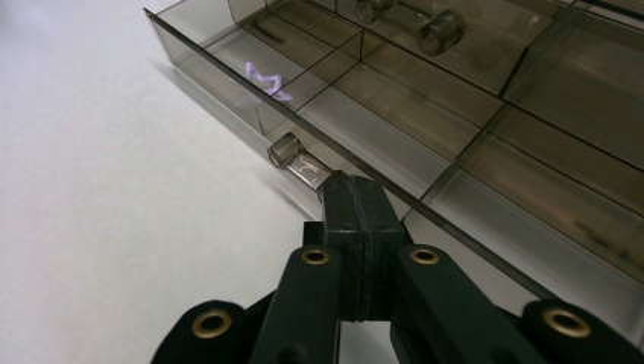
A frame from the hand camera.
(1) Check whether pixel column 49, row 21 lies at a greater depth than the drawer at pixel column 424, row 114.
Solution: Yes
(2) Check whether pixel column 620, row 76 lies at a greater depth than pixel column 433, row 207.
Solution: No
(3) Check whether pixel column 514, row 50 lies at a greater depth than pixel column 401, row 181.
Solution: No
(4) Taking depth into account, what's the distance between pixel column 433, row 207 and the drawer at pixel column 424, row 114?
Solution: Approximately 38 mm
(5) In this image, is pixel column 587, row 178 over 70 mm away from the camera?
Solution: Yes
